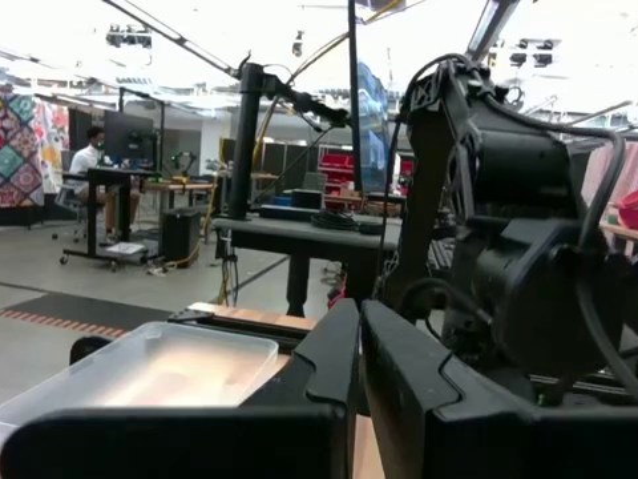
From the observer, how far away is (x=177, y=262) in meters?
4.414

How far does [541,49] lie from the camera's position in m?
4.339

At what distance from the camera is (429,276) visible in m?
0.600

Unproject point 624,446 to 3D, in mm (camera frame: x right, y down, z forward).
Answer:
(26, 17, 35)

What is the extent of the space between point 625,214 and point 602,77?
2035 mm

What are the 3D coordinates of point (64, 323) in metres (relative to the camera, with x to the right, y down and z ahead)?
(-1.657, 0.550, 2.788)

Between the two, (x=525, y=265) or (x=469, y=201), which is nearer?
(x=525, y=265)

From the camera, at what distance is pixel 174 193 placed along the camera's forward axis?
4832 millimetres

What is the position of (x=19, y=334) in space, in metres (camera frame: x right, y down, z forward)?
(-1.809, 0.574, 2.579)

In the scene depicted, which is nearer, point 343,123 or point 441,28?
point 343,123

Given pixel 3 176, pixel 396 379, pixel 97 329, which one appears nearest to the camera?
pixel 396 379

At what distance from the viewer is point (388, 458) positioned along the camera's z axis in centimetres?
8.1

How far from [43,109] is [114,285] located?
3.108 metres

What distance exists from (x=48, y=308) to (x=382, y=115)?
284.1 centimetres

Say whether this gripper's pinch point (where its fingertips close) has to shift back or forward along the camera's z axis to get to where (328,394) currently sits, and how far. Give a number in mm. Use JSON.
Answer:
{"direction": "back", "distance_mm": 48}

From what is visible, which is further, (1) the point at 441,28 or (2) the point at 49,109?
(2) the point at 49,109

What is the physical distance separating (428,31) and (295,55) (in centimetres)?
149.0

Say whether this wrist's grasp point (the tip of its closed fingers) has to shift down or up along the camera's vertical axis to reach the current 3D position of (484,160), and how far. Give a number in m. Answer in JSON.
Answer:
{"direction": "up", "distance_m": 0.072}

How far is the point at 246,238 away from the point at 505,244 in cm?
87.0

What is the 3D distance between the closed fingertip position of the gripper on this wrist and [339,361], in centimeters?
3.8

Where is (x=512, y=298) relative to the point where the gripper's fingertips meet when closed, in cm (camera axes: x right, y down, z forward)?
(8.6, 0.9, 10.4)

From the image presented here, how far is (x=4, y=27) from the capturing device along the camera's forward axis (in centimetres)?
497.1

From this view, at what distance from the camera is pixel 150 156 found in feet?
14.609

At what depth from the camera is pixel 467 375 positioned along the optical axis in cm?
6.7

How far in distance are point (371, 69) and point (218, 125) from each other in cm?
452.6

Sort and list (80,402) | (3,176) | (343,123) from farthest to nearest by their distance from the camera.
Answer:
(3,176) > (343,123) > (80,402)

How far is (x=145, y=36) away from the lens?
5048 mm
